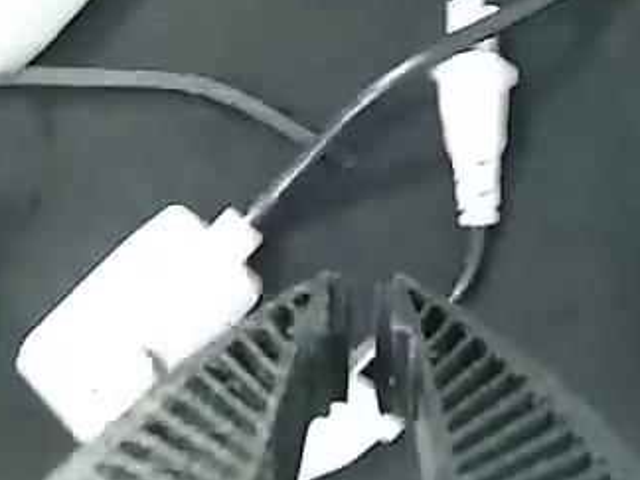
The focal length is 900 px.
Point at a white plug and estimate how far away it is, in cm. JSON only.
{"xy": [176, 283], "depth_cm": 20.1}
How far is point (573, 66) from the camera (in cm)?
22.0
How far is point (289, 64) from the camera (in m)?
0.232
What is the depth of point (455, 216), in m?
0.214
